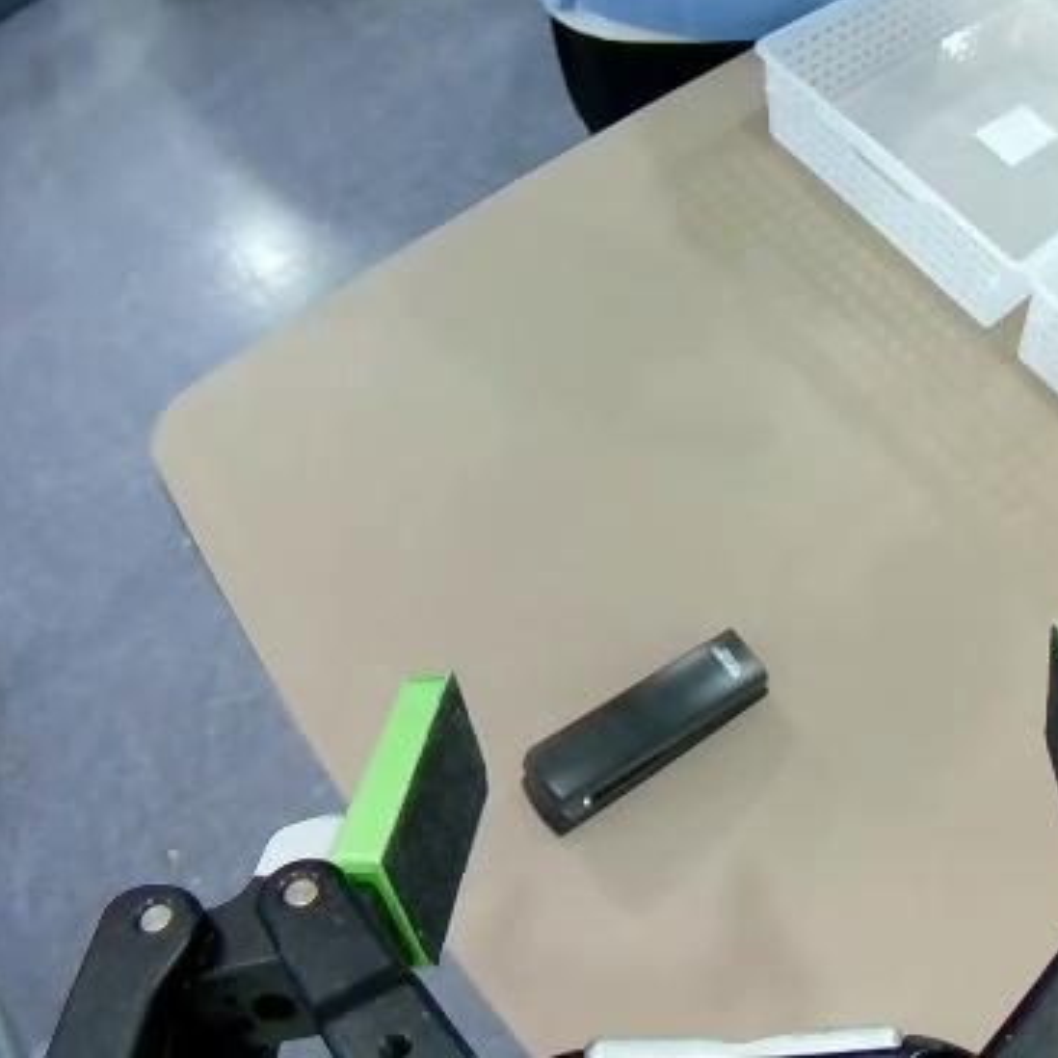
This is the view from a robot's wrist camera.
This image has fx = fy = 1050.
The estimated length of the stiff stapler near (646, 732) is 12cm.
